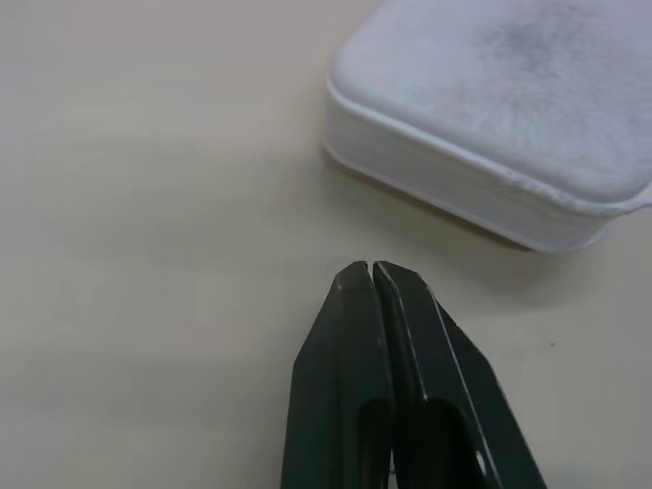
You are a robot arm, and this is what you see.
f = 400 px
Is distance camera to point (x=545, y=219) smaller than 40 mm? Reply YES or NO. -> NO.
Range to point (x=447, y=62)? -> 108 mm.
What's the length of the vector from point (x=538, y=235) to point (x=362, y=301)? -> 62 mm.
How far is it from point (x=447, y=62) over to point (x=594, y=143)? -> 42 mm.
